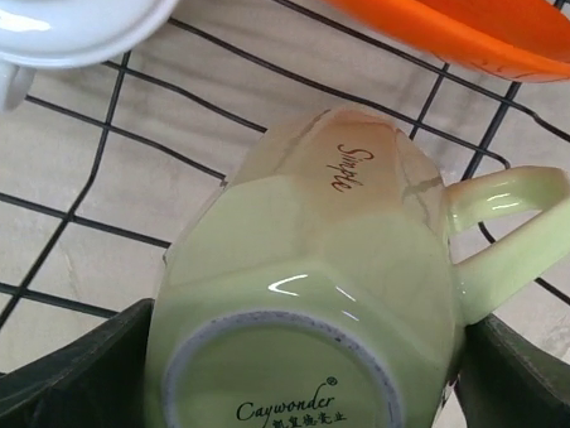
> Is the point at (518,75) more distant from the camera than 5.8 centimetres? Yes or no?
yes
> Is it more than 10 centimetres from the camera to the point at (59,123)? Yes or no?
yes
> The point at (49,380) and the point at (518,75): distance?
13.2 centimetres
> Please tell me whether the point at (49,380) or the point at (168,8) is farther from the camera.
the point at (168,8)
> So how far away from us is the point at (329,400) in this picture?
10.0 centimetres
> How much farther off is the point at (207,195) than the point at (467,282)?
17.2 centimetres
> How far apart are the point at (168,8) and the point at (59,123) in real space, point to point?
10.7 centimetres
